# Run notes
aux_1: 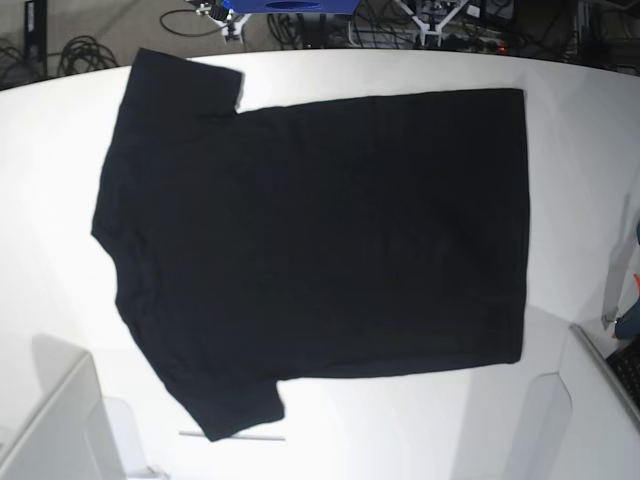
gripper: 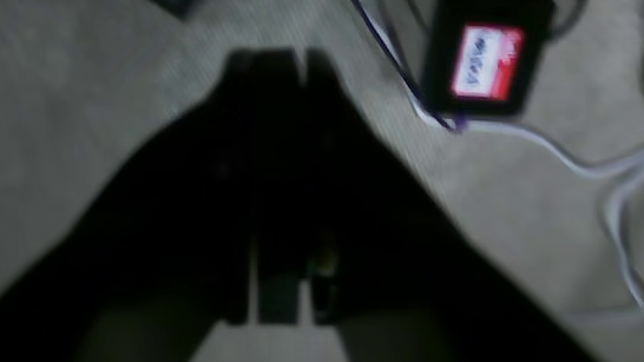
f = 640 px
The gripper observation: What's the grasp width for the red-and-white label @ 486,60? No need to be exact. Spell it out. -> five centimetres
